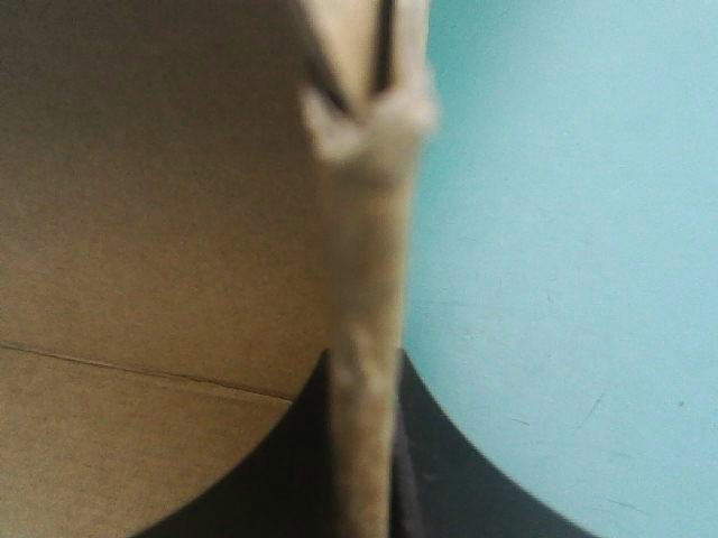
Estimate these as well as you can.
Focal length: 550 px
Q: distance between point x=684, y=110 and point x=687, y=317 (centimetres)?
12.3cm
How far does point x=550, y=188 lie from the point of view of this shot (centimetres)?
31.3cm
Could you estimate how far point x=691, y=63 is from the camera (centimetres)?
33.1cm
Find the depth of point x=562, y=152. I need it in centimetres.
32.0cm
